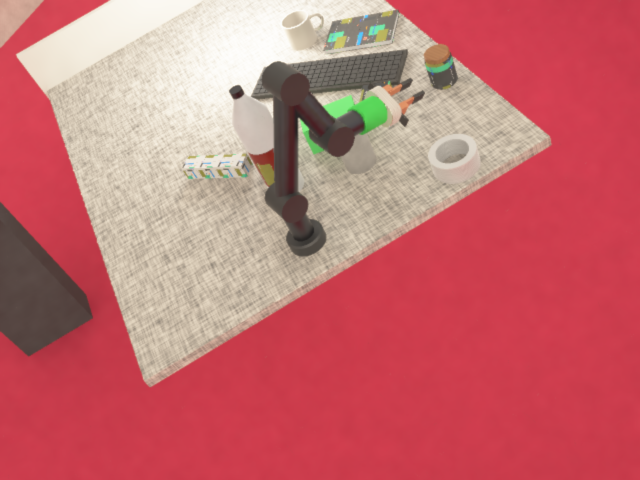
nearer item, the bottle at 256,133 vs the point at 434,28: the bottle at 256,133
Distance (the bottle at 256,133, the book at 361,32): 0.64 m
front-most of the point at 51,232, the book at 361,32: the book at 361,32
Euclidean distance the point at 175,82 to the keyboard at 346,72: 0.59 m
